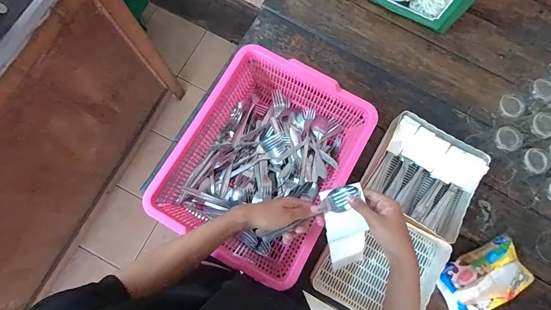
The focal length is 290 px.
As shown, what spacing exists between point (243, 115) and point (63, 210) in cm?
79.4

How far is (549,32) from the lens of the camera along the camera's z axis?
2.415 ft

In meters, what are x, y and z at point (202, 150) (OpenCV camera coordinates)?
(-0.156, -0.009, 0.617)

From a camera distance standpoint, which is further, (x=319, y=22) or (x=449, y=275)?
(x=319, y=22)

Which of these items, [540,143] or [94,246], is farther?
[94,246]

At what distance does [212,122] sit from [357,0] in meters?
0.509

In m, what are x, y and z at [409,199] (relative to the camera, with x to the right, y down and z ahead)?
(0.297, 0.098, 0.637)

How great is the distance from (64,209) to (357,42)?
107.7 cm

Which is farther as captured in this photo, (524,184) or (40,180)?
(40,180)

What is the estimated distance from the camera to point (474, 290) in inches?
21.97

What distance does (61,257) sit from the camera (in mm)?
1101

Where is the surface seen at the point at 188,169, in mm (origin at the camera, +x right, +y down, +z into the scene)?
(-181, 30, 599)

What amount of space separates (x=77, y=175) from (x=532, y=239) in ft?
4.215

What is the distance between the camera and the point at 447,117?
695 millimetres

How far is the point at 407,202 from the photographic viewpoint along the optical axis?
24.99 inches

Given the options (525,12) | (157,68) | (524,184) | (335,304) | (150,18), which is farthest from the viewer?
(150,18)

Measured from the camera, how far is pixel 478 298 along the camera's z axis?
55.8cm

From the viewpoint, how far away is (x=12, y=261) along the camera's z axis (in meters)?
0.879

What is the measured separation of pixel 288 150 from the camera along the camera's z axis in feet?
2.052

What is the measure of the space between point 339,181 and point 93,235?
1173mm

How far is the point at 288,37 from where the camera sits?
72.7cm

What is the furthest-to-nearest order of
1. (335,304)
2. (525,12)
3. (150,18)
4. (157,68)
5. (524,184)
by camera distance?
(150,18)
(157,68)
(525,12)
(524,184)
(335,304)

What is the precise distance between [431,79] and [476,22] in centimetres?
21.9
